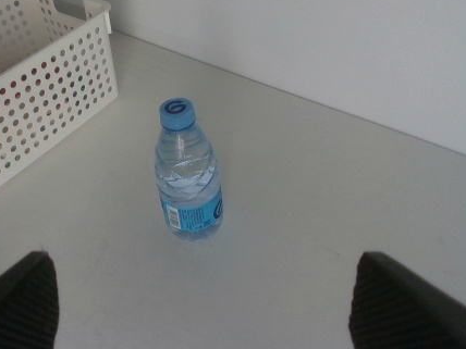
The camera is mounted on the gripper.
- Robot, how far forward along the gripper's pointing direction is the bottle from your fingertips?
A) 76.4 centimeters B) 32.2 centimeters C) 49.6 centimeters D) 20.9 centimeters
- B
